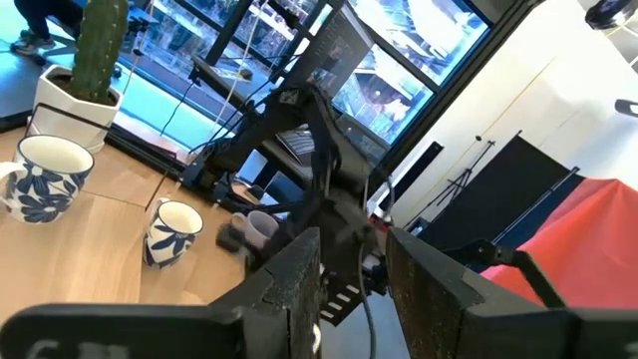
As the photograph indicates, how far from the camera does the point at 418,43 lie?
11.175ft

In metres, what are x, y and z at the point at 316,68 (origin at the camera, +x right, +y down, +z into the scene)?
(-0.021, -0.436, 1.226)

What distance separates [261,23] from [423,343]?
3524 millimetres

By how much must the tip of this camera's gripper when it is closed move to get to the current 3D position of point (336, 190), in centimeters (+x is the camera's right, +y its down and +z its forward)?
(0.9, -0.9, 30.7)

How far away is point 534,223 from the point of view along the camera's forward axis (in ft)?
8.434

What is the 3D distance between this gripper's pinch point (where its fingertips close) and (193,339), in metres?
0.078

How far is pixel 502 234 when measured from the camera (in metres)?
2.699

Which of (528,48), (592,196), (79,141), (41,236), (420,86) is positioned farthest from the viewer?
(420,86)

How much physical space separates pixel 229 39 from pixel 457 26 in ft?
9.468

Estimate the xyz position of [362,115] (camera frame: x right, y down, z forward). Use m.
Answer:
(0.453, -0.758, 3.621)

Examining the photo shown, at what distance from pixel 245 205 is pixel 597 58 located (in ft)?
11.128

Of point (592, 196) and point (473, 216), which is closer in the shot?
point (592, 196)

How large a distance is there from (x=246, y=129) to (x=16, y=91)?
1.684 feet

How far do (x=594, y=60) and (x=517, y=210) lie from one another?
1490mm

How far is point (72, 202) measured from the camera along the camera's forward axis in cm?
54.5

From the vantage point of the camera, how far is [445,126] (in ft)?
10.111

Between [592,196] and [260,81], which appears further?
[592,196]

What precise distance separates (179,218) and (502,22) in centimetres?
77.5

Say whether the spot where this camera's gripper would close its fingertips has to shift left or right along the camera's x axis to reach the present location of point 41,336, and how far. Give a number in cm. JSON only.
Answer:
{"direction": "left", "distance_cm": 4.1}

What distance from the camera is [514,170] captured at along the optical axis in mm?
2805

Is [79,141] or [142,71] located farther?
[142,71]

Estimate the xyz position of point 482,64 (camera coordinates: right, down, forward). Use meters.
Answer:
(0.365, -0.269, 0.726)

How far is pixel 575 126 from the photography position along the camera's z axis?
2.966 m

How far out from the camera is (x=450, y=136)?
122.75 inches

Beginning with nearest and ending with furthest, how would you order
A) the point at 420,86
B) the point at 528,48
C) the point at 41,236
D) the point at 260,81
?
1. the point at 41,236
2. the point at 260,81
3. the point at 528,48
4. the point at 420,86

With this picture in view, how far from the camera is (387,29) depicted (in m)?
3.369

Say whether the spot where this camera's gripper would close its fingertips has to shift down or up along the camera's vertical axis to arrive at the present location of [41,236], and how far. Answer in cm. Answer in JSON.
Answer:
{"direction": "down", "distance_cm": 6.0}
